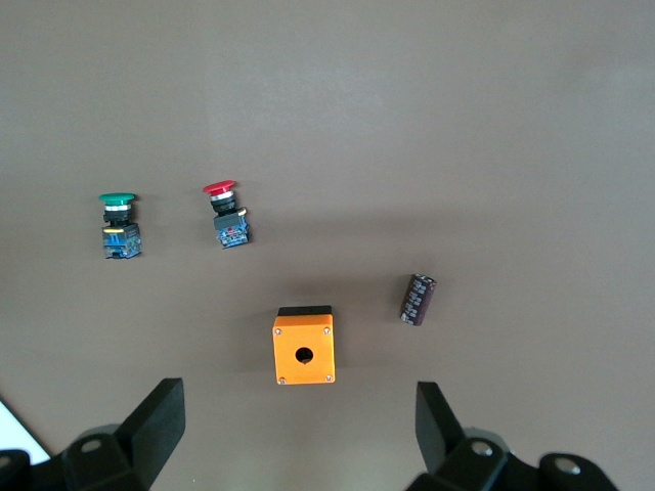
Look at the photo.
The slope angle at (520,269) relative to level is 0°.
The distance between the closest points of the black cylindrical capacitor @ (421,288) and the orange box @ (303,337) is 9.0cm.
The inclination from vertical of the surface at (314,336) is 84°.
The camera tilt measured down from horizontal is 76°.
